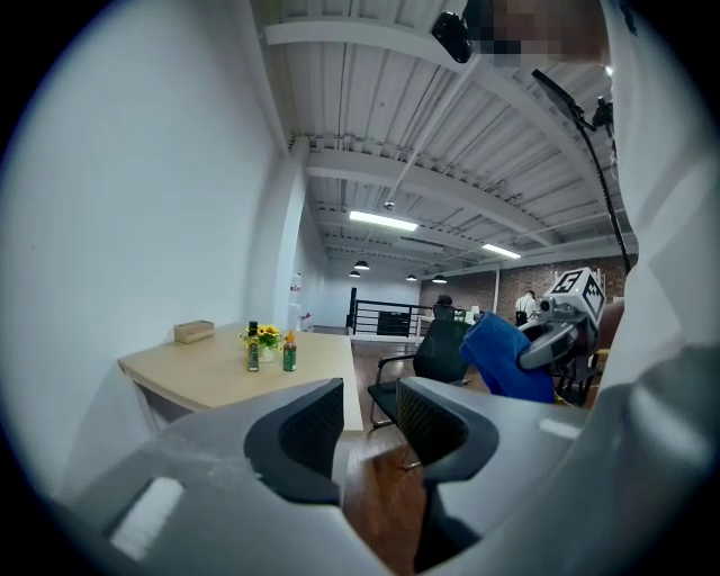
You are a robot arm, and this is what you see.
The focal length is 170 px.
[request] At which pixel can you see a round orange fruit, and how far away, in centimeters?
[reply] This image doesn't seem to have a round orange fruit in it.
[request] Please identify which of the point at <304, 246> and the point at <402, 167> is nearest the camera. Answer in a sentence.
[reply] The point at <402, 167> sits closer.
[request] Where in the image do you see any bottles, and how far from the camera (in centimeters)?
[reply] <290, 353>, 63 cm
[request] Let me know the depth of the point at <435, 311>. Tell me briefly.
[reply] Depth: 286 cm.
